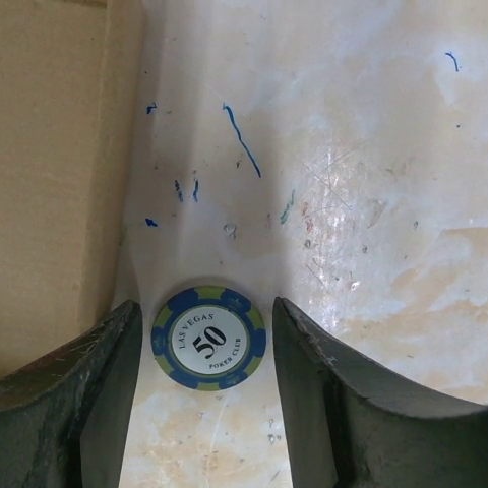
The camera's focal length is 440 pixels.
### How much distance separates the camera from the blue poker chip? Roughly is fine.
6 inches.

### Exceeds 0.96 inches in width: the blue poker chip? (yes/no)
Yes.

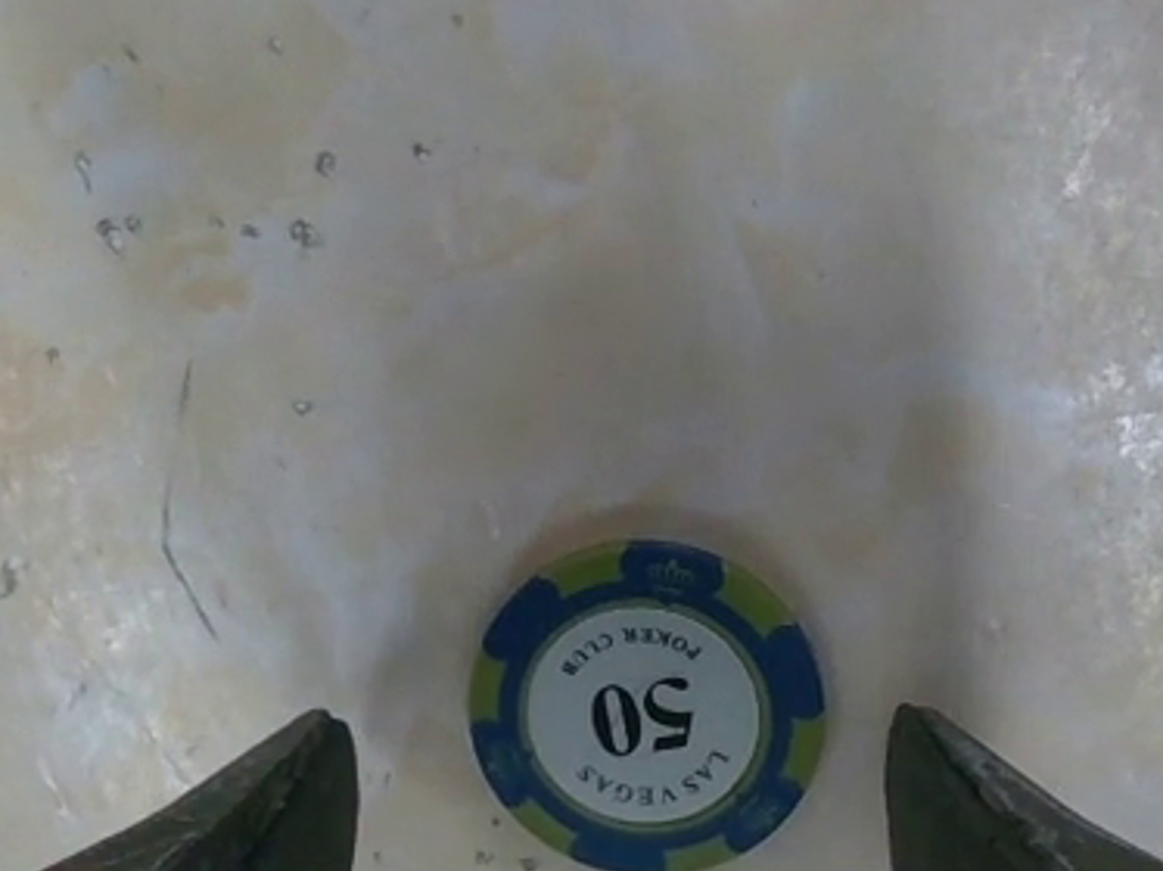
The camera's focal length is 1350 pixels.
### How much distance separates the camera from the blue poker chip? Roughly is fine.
6 inches.

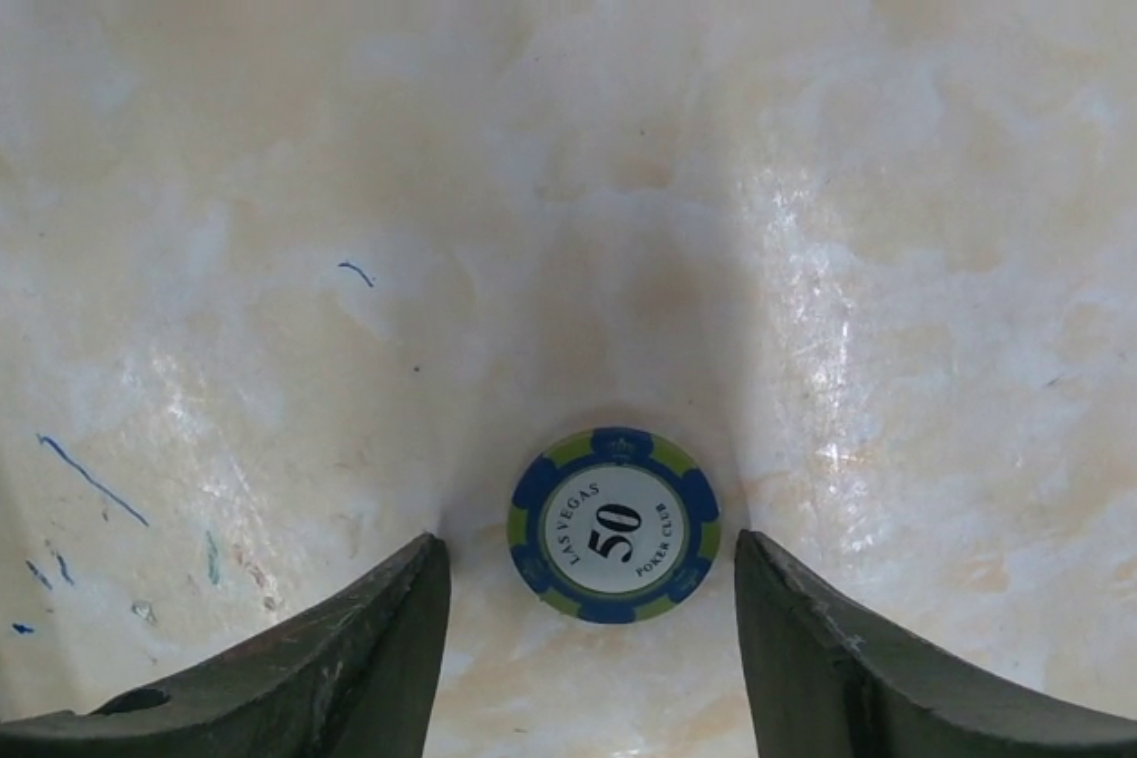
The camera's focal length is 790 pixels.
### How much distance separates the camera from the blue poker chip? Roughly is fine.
6 inches.

